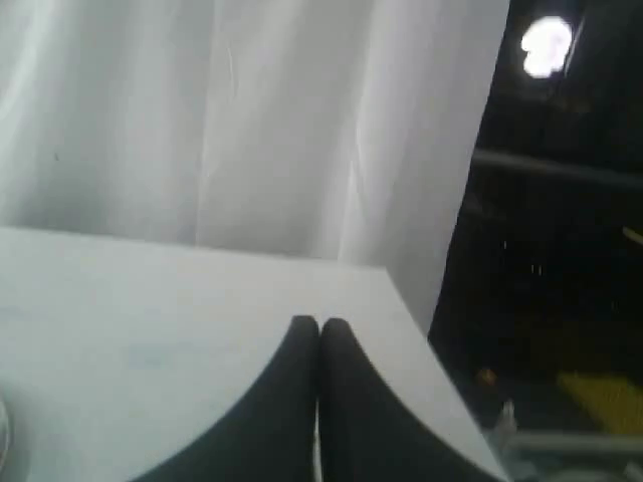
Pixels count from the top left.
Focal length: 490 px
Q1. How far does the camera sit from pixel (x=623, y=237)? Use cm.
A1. 136 cm.

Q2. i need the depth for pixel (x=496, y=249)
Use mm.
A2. 1361 mm.

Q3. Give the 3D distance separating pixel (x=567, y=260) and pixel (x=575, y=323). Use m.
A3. 0.21 m.

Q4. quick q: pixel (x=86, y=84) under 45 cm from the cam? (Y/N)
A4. N.

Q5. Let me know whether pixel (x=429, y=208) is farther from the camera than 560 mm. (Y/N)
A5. Y.

